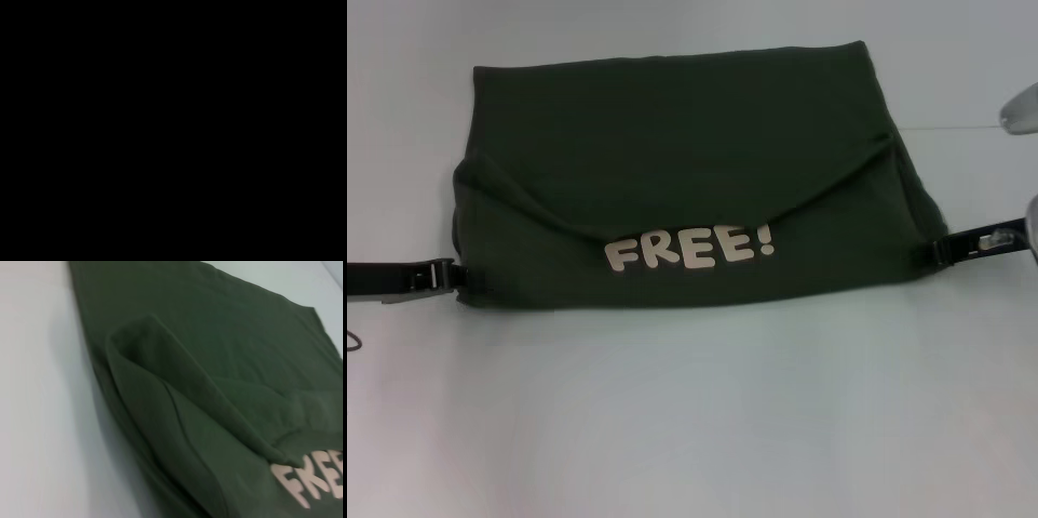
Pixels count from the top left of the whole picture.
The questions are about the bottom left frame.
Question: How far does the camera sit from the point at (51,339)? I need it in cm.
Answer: Somewhere near 24.7 centimetres.

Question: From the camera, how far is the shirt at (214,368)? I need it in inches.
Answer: About 13.7 inches from the camera.

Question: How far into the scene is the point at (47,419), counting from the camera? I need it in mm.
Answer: 208 millimetres or so.

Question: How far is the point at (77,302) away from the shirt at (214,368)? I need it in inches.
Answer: 6.0 inches or so.

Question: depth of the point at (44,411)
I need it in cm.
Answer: 21.0 centimetres.

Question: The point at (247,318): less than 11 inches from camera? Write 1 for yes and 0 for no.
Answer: 0

